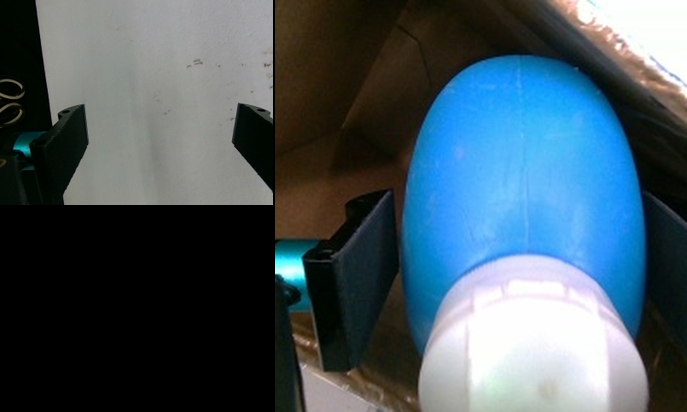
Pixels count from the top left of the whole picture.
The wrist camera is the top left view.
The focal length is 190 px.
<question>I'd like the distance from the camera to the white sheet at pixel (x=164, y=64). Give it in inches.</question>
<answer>7.5 inches</answer>
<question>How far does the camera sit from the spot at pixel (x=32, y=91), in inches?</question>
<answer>12.7 inches</answer>
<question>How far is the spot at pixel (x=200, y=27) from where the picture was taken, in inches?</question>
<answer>7.4 inches</answer>
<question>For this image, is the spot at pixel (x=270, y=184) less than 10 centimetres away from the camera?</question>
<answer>yes</answer>
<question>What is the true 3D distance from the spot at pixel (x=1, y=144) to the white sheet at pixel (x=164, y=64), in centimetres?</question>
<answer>29.3 centimetres</answer>
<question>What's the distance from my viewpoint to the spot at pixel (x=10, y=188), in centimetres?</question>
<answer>5.0 centimetres</answer>
